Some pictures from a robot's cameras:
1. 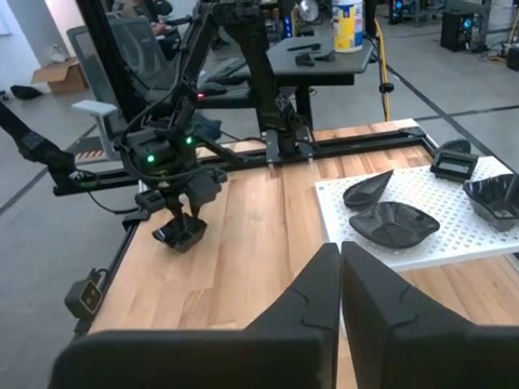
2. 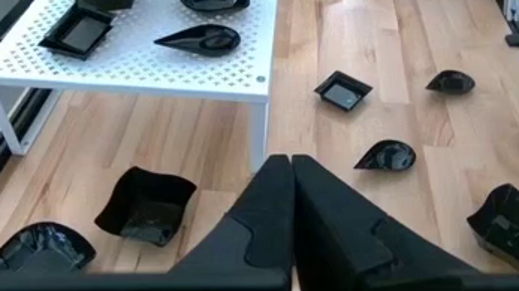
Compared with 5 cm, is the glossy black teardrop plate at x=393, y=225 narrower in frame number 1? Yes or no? No.
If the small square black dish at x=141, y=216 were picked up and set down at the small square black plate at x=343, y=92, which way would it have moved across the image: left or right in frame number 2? Right.
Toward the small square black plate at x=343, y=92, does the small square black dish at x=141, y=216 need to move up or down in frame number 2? Up.
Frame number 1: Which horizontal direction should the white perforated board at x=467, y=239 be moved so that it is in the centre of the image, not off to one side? Left.
